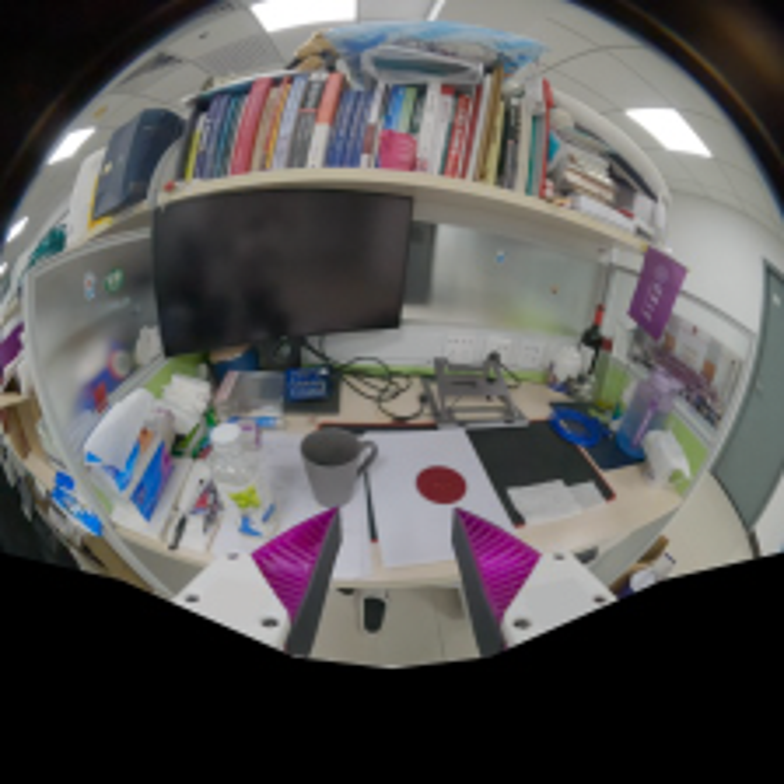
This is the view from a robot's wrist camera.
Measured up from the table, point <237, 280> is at 29 centimetres.
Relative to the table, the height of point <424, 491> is 0 centimetres.
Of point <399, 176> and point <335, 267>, point <399, 176> is higher.
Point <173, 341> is 18 centimetres above the table.
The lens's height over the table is 38 centimetres.
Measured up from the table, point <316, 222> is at 40 centimetres.
